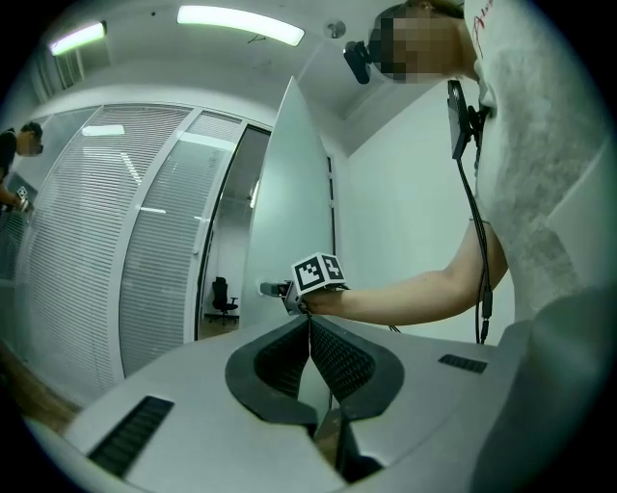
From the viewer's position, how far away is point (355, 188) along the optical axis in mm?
1271

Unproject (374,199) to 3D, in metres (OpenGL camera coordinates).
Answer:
(0.525, 0.367, -1.084)

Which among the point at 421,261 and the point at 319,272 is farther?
the point at 421,261

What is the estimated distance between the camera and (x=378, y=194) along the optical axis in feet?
3.471

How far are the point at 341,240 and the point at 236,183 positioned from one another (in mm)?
821

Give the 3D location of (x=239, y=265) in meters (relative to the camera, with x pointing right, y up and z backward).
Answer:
(-0.372, -0.107, -0.731)

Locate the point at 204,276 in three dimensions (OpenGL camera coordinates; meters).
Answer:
(-0.527, -0.160, -0.636)

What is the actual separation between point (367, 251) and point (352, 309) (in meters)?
0.876

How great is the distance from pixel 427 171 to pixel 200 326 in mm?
1602

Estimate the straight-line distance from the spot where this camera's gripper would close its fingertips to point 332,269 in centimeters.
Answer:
16.6

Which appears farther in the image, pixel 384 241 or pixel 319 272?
pixel 384 241

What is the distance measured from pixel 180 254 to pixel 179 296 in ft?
0.677

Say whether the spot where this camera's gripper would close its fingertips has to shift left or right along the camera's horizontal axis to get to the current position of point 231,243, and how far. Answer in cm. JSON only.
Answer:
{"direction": "left", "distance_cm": 42.7}

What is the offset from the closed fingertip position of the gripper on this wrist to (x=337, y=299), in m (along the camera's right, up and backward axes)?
(0.048, -0.053, -0.160)

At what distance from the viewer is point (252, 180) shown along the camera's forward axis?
0.869 metres

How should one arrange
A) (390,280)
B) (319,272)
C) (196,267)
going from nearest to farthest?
(319,272) → (196,267) → (390,280)

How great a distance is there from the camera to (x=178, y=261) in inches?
22.90

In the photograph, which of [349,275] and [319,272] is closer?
[319,272]

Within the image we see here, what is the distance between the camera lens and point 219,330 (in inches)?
23.72

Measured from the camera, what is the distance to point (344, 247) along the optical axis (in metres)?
1.064

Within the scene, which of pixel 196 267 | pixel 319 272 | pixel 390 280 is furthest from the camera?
pixel 390 280

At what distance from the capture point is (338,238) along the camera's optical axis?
3.480ft

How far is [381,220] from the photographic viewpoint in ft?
3.299

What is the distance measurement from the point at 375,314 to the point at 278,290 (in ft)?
0.670

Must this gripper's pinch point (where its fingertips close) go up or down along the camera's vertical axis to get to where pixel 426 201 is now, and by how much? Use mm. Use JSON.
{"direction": "up", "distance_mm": 326}

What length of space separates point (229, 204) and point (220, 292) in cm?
49.3

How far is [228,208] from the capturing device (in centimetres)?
76.6
